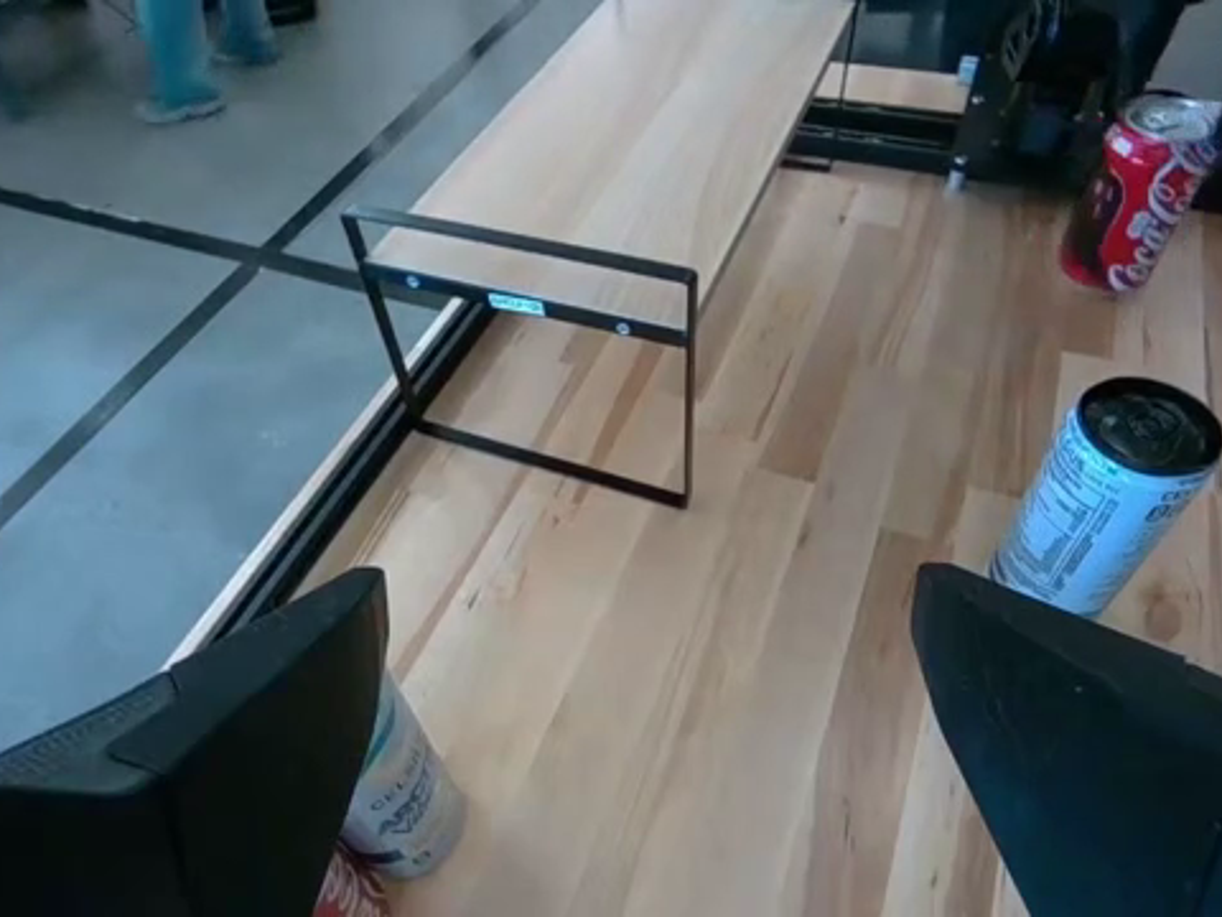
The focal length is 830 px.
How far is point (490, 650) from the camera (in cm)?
47.0
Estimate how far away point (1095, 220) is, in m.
0.586
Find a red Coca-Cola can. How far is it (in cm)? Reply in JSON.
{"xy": [1129, 212], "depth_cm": 56.6}
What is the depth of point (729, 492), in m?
0.526
